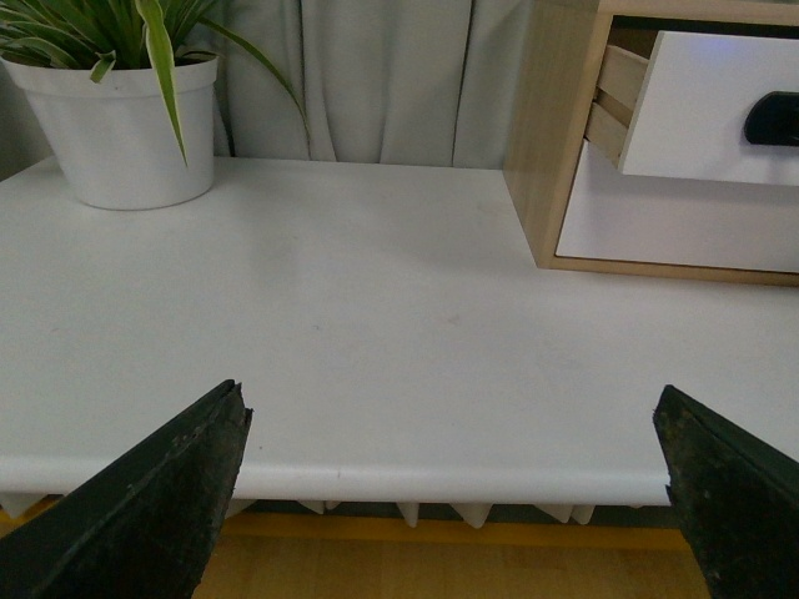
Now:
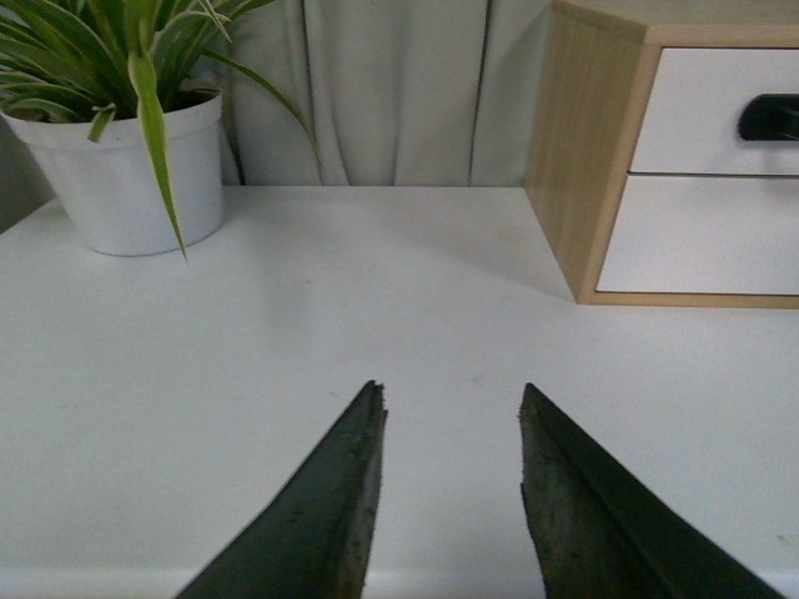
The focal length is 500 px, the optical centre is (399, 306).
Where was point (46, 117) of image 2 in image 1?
[47, 62]
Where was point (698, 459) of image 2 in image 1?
[652, 389]
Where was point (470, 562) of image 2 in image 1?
[441, 461]
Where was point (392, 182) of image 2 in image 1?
[378, 160]
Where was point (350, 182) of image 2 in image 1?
[337, 159]
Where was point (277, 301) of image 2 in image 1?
[265, 253]
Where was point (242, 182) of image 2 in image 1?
[232, 154]
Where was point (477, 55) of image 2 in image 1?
[462, 38]
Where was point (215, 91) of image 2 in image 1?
[212, 54]
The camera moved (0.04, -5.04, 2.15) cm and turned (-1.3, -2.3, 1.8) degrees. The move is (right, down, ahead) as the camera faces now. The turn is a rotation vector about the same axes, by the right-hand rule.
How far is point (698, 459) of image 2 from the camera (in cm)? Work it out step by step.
In image 1: (652, 389)
Lens distortion: small
With the camera's turn undone = (652, 389) rotated by (1.3, 2.3, -1.8) degrees = (679, 371)
Shift in y = 371 - 459 = -88 px
Pixels from centre = 371 - 306 = 65 px
Depth = (focal length * move down - pixels from centre * move ahead) / shift = (500 * (-5.04) - 65 * 2.15) / (-88) = (-2520 - 139.75) / (-88) = -2659.75 / (-88) = 30.2 cm
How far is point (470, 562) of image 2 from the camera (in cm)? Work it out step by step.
In image 1: (441, 461)
Lens distortion: small
With the camera's turn undone = (441, 461) rotated by (1.3, 2.3, -1.8) degrees = (466, 448)
Shift in y = 448 - 562 = -114 px
Pixels from centre = 448 - 306 = 142 px
Depth = (focal length * move down - pixels from centre * move ahead) / shift = (500 * (-5.04) - 142 * 2.15) / (-114) = (-2520 - 305.3) / (-114) = -2825.3 / (-114) = 24.8 cm
